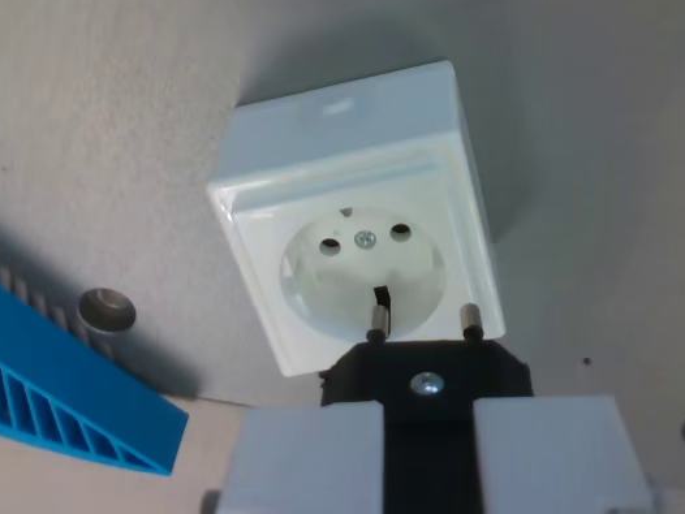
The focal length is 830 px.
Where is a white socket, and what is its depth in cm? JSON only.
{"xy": [344, 188], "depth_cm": 18.9}
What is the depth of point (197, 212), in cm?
24.6
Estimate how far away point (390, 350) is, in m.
0.123
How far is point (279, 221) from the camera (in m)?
0.193
